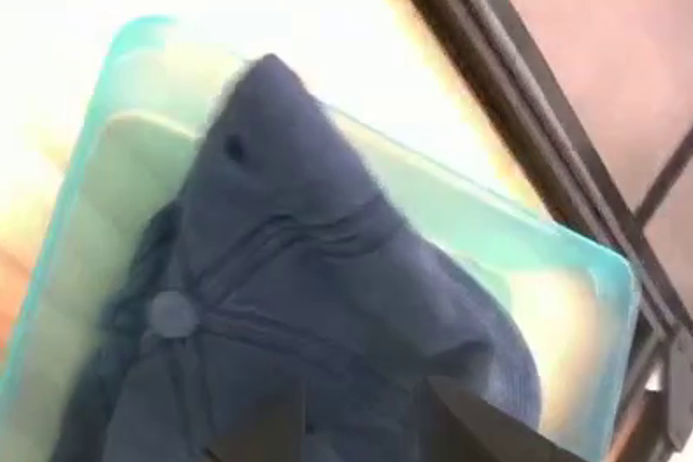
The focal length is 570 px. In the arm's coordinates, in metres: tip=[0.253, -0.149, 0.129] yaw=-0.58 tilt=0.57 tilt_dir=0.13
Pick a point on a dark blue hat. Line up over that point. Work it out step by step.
Dark blue hat: pixel (286, 299)
Going straight down, the gripper lands at: (217, 351)
Error right in the image: about 0.020 m
Error up in the image: about 0.019 m
Image right, in the arm's axes = (cos(yaw), sin(yaw)) = (cos(-0.58), sin(-0.58)) = (0.836, -0.548)
Image up, in the arm's axes = (-sin(yaw), cos(yaw)) = (0.548, 0.836)
Move = error right * image right + error up * image up = 0.020 * (0.836, -0.548) + 0.019 * (0.548, 0.836) = (0.027, 0.005) m
Target = tip + move = (0.253, -0.149) + (0.027, 0.005) = (0.280, -0.144) m
Length of the move = sqrt(0.027^2 + 0.005^2) = 0.027 m
Lined up to begin with (within 0.02 m)? 0.027 >= 0.02, so no
